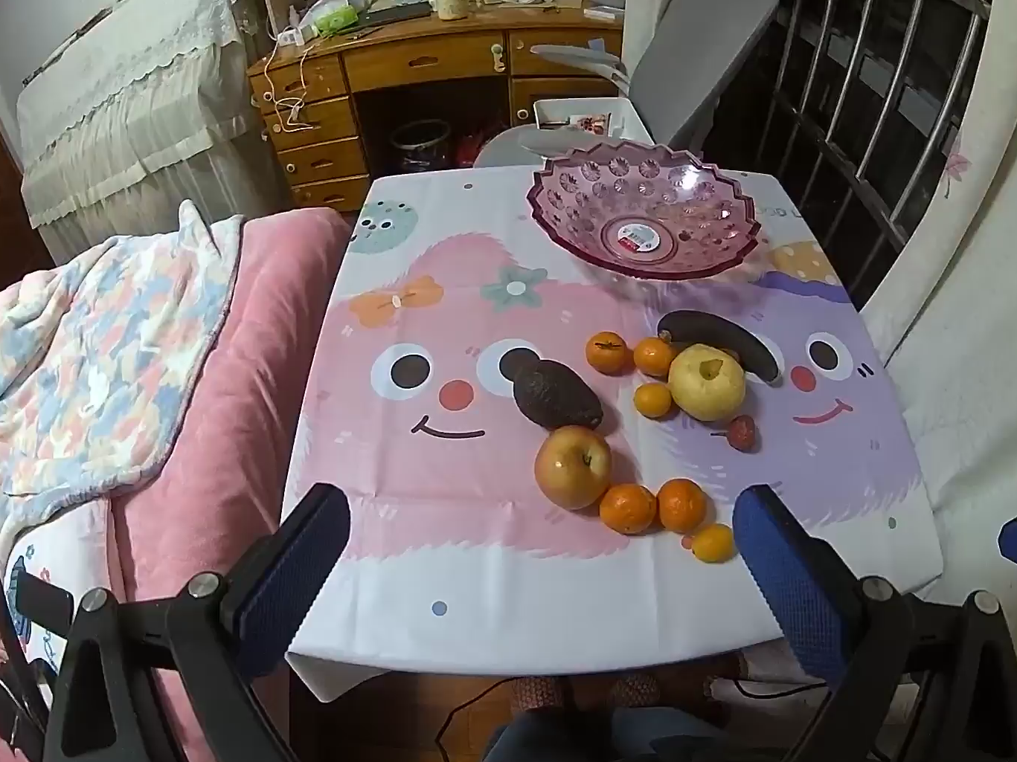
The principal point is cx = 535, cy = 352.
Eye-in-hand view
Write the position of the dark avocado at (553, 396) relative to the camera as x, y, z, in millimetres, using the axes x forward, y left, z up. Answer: (381, -14, -30)
